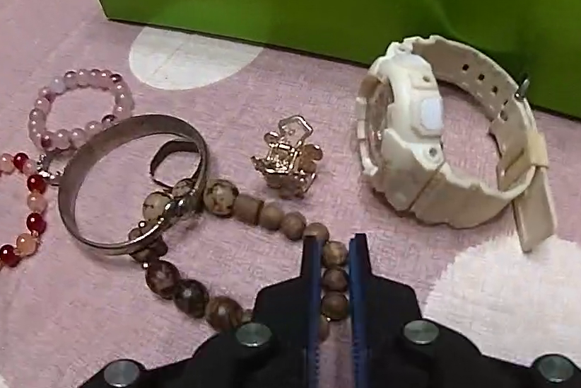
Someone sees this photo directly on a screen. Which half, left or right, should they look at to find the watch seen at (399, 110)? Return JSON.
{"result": "right"}

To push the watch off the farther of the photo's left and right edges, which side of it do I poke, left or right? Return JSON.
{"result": "right"}

